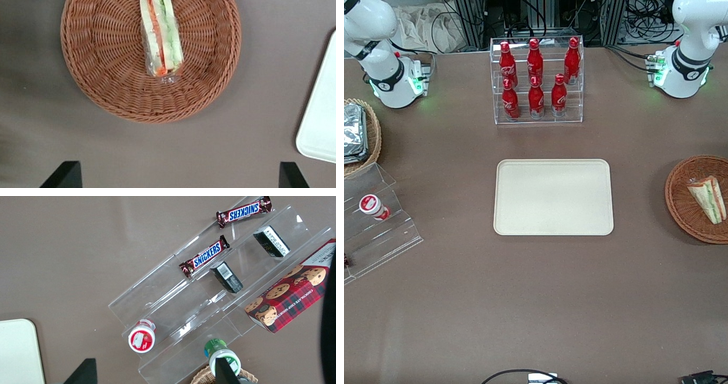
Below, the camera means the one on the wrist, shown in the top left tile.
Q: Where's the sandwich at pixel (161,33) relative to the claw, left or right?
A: Left.
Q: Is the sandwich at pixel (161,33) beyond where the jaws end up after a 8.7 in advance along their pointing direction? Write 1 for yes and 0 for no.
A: 1
